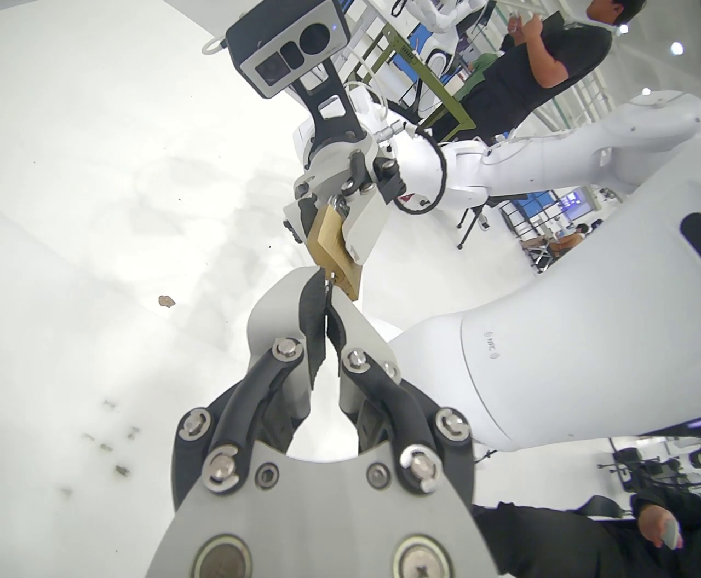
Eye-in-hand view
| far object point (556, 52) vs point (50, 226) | point (556, 52) |
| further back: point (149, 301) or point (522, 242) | point (522, 242) |
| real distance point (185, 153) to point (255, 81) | 0.23 m |
